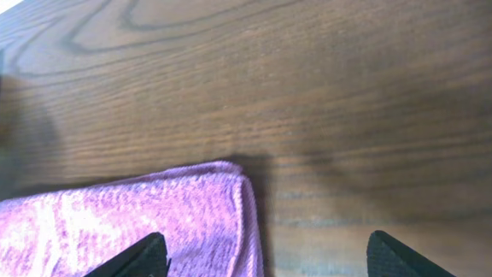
Prompt: How much farther forward along the approach axis is the purple cloth at (63, 230) than the fingertips? (in mm) Number only.
Response: 102

Prompt: Relative to the hand, does the purple cloth at (63, 230) fall on the left or right?
Response: left

